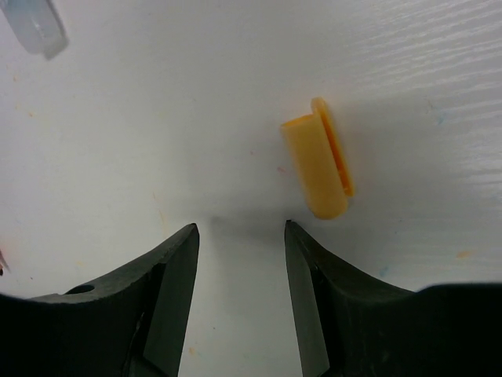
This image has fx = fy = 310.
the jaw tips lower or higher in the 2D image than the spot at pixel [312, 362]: higher
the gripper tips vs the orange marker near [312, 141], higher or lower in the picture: lower
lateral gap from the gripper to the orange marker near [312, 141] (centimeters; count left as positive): -3
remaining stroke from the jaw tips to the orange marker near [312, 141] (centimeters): 1
